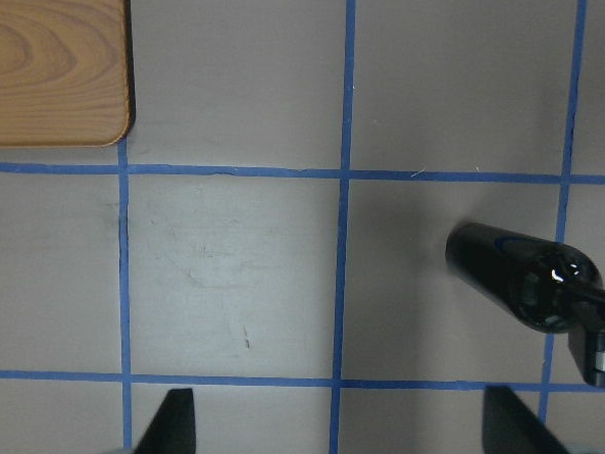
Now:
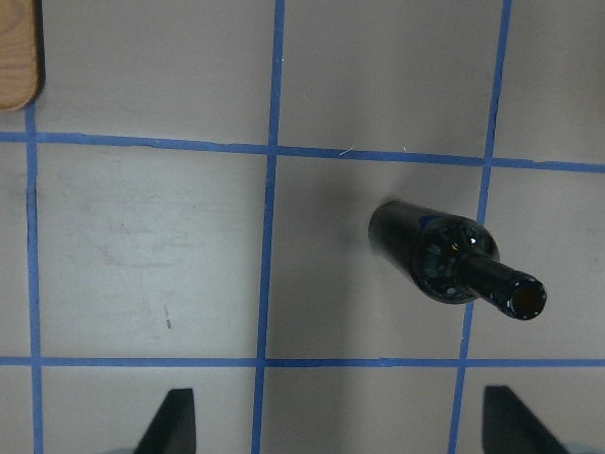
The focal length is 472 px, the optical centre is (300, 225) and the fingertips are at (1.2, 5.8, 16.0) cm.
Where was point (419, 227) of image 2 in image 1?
[496, 248]
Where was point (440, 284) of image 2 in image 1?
[538, 312]
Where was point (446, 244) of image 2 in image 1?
[544, 272]
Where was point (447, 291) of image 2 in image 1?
[546, 319]
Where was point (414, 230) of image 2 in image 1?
[496, 253]
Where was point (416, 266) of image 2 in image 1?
[513, 294]
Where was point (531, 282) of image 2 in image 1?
out of view
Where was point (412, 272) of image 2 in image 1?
[507, 299]
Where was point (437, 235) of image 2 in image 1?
[533, 262]
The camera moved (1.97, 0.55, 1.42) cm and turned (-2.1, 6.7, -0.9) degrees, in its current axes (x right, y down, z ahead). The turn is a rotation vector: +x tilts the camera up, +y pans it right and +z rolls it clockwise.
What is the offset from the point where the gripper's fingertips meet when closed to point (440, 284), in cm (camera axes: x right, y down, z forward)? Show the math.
In image 1: (538, 312)
Lens distortion: too large to triangulate
Estimated depth ~ 36.2 cm
Right of the camera = (x - centre x) * depth / focal length = (440 - 300) * 36.2 / 472 = 10.7 cm
Down from the camera = (y - centre y) * depth / focal length = (284 - 225) * 36.2 / 472 = 4.5 cm
Offset = (right, down, depth) - fingertips = (10.7, 4.5, 36.2) - (1.2, 5.8, 16.0) = (9.5, -1.3, 20.2) cm
Is that point where the fingertips would close? no
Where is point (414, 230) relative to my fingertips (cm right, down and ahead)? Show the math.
In image 1: (496, 253)
Lens distortion: small
Corrected for the turn = (496, 253) rotated by (2.1, -6.7, 0.9) degrees = (433, 237)
Shift in x = 433 - 414 = 19 px
Pixels from centre = 433 - 300 = 133 px
Depth = (focal length * move right - pixels from centre * move ahead) / shift = (472 * 1.97 - 133 * 1.42) / 19 = (929.84 - 188.86) / 19 = 740.98 / 19 = 39.0 cm
Right of the camera = (x - centre x) * depth / focal length = (414 - 300) * 39.0 / 472 = 9.4 cm
Down from the camera = (y - centre y) * depth / focal length = (230 - 225) * 39.0 / 472 = 0.4 cm
Offset = (right, down, depth) - fingertips = (9.4, 0.4, 39.0) - (1.2, 5.8, 16.0) = (8.2, -5.4, 23.0) cm
Is that point where the fingertips would close? no
